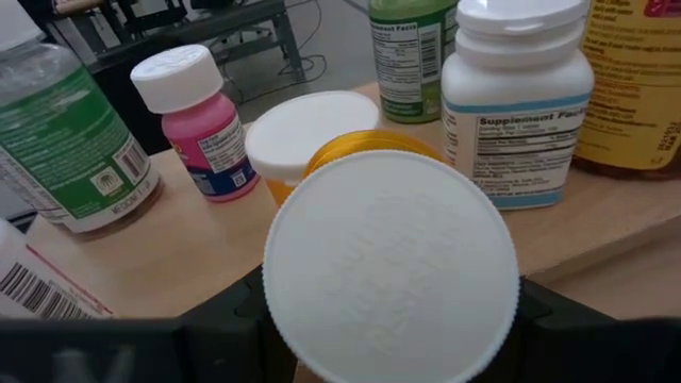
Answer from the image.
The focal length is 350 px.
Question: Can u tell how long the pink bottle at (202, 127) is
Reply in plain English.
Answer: In the real world, the longest dimension of the pink bottle at (202, 127) is about 3.2 inches.

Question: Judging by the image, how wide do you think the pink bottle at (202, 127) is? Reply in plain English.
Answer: The breadth of the pink bottle at (202, 127) is about 1.4 inches.

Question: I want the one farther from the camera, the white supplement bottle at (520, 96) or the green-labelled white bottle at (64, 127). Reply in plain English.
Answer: Depth comparison of the white supplement bottle at (520, 96) and the green-labelled white bottle at (64, 127): the farther is the green-labelled white bottle.

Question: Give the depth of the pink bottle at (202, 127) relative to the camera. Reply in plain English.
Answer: In camera coordinates, the pink bottle at (202, 127) has a depth of 6.6 inches.

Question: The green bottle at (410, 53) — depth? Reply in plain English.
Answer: The depth of the green bottle at (410, 53) is 7.4 inches.

